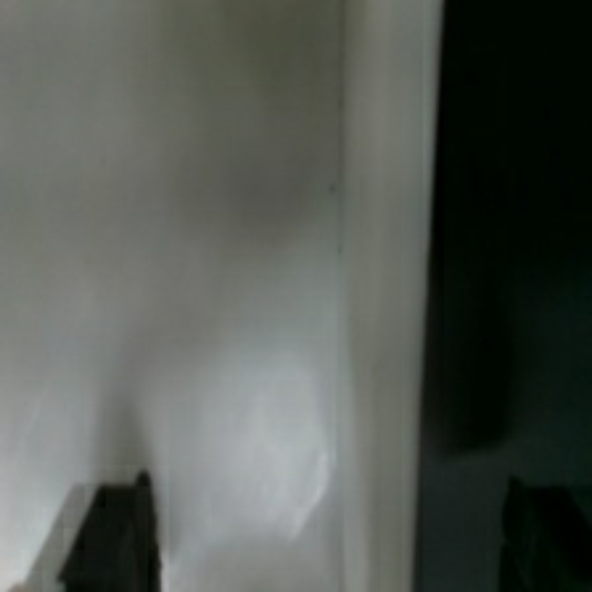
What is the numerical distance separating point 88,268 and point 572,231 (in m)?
0.093

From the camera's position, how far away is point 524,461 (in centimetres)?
8.3

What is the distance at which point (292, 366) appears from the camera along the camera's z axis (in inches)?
3.15

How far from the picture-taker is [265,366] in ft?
0.269

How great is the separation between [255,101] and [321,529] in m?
0.047

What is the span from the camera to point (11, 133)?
2.87 inches

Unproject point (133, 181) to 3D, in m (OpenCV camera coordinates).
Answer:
(-0.030, -0.011, 0.076)

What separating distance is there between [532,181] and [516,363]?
0.76 inches

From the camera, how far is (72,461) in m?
0.076

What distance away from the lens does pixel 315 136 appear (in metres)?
0.077

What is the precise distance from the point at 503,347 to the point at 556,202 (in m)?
0.018

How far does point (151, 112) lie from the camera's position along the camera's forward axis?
74mm

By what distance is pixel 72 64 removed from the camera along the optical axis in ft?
0.236

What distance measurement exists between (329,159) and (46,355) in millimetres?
58

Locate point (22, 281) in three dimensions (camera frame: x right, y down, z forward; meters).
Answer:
(-0.052, -0.001, 0.078)

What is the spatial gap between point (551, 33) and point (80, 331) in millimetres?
92

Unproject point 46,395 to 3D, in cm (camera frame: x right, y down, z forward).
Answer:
(-4.9, 1.1, 8.1)

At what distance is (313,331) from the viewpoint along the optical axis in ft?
0.259
